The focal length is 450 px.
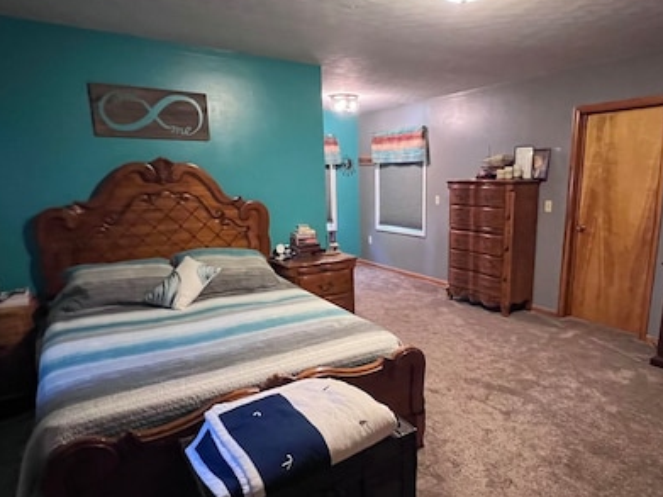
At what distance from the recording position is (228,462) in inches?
53.3

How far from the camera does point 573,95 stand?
3.85 metres

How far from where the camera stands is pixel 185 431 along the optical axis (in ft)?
5.45

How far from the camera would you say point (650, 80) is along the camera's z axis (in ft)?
10.7

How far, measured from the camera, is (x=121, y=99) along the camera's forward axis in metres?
3.45

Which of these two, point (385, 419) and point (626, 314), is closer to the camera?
point (385, 419)

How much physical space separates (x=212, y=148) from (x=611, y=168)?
3378mm

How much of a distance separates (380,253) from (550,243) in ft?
9.63

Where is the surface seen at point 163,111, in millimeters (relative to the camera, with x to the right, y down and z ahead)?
(-1176, -988, 3569)

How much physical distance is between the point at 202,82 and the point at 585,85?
3.22 m

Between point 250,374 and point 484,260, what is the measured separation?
3.24 metres

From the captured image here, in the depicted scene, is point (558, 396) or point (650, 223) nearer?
point (558, 396)

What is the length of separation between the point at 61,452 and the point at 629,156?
417 centimetres

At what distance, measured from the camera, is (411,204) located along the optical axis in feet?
19.8

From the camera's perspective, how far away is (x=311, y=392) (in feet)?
5.41

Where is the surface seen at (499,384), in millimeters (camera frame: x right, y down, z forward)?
(1159, 932, 2865)

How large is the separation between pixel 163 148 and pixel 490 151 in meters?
3.21

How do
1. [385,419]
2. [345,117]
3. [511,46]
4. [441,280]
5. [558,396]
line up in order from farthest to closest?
[345,117] → [441,280] → [511,46] → [558,396] → [385,419]

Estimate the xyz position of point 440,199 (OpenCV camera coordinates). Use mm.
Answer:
(1402, -610, 5517)

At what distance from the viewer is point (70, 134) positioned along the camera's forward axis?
336cm

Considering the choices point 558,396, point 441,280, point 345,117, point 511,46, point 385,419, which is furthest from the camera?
point 345,117

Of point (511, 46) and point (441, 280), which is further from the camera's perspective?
point (441, 280)

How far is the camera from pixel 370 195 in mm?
6788
